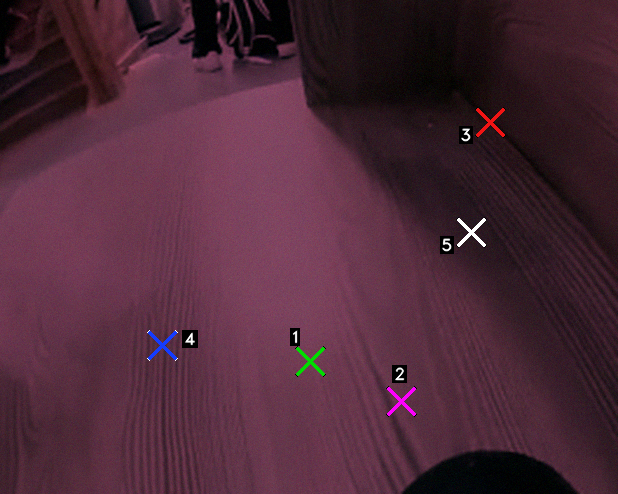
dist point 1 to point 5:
10.4 cm.
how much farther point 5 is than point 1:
3.1 cm.
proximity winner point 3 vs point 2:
Point 2.
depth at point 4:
16.9 cm.
